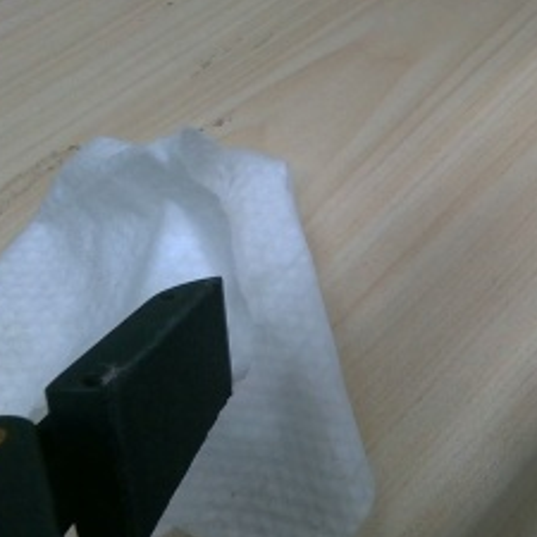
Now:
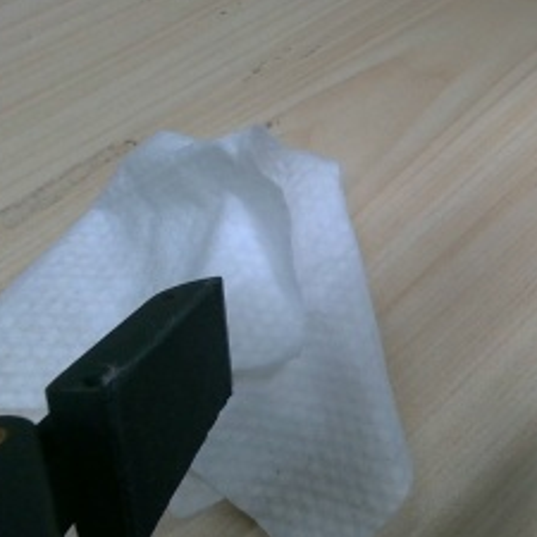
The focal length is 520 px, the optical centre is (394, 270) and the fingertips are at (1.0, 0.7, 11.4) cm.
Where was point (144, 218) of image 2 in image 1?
[86, 230]
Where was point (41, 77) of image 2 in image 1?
out of view
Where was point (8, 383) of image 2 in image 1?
out of view
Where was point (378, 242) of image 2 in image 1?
[336, 243]
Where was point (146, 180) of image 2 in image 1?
[83, 190]
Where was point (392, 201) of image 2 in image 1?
[351, 198]
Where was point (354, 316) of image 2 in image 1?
[306, 326]
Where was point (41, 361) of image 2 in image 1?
out of view
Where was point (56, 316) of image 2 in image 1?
out of view
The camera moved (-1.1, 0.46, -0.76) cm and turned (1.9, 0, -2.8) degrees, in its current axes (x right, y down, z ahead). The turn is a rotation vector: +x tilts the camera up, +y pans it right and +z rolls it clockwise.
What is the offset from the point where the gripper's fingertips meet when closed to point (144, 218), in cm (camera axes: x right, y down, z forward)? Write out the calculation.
Same point in image 1: (86, 230)
Lens distortion: small
Corrected for the turn = (86, 230) rotated by (-1.9, 0, 2.8) degrees = (89, 232)
Disparity in x = 89 − 144 = -55 px
Pixels from centre = 89 − 394 = -305 px
Depth = (focal length × move right − pixels from centre × move ahead) ÷ disparity = (520 × (-1.1) − (-305) × (-0.76)) ÷ (-55) = (-572 − 231.8) ÷ (-55) = -803.8 ÷ (-55) = 14.6 cm
Right of the camera = (x − centre x) × depth ÷ focal length = (144 − 394) × 14.6 ÷ 520 = -7.0 cm
Down from the camera = (y − centre y) × depth ÷ focal length = (218 − 270) × 14.6 ÷ 520 = -1.5 cm
From the fingertips = (right, down, depth) − fingertips = (-7.0, -1.5, 14.6) − (1.0, 0.7, 11.4) = (-8.0, -2.2, 3.2) cm
Between the fingers? no
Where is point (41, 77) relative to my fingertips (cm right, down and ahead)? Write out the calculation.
Same point in image 1: out of view, so can't triangulate
Depth by eye ≈ 17.8 cm
Right of the camera = (x − centre x) × depth ÷ focal length = (41 − 394) × 17.8 ÷ 520 = -12.1 cm
Down from the camera = (y − centre y) × depth ÷ focal length = (77 − 270) × 17.8 ÷ 520 = -6.6 cm
From the fingertips = (right, down, depth) − fingertips = (-12.1, -6.6, 17.8) − (1.0, 0.7, 11.4) = (-13.1, -7.3, 6.4) cm
Between the fingers? no
